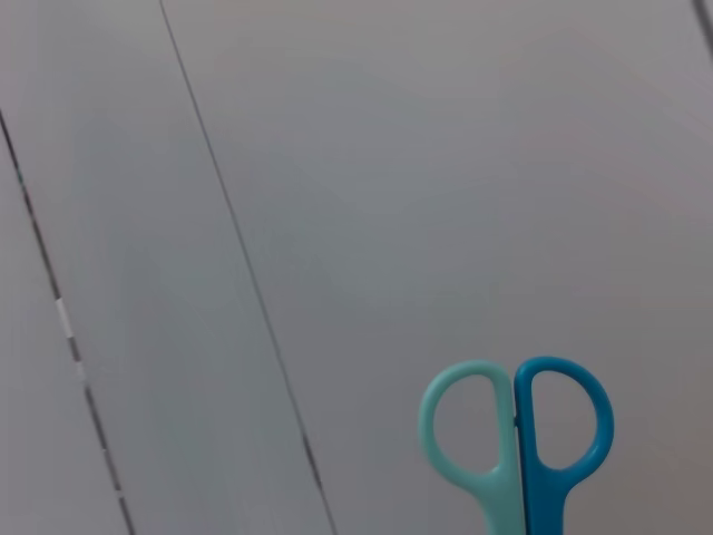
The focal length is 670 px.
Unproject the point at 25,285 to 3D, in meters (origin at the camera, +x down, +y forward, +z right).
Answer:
(0.021, 0.835, -0.416)

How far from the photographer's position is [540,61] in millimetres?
374

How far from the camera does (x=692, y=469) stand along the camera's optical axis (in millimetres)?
368

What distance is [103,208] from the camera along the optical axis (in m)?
0.733

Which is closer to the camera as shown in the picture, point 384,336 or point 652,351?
point 652,351

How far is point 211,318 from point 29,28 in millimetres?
412

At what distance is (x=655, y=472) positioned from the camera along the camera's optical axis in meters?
0.381

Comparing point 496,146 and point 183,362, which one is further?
point 183,362

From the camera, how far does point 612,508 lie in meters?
0.402

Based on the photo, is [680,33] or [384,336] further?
[384,336]

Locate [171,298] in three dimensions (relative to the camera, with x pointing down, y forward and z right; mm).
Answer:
(29, 678, -194)

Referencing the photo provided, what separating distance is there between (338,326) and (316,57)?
0.199 meters

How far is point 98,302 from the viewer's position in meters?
0.785

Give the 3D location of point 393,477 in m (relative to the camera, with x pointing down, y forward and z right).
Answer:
(0.159, 0.516, 0.023)

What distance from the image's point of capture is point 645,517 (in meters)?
0.390

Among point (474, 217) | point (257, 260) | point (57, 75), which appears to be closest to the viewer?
point (474, 217)

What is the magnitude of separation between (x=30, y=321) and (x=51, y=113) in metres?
0.254

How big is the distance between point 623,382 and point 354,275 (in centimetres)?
20.1

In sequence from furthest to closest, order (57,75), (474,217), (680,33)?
(57,75)
(474,217)
(680,33)

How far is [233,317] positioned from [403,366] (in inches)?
7.74

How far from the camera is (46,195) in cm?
81.6

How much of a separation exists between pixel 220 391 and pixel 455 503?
27.1 cm

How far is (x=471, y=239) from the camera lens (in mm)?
425
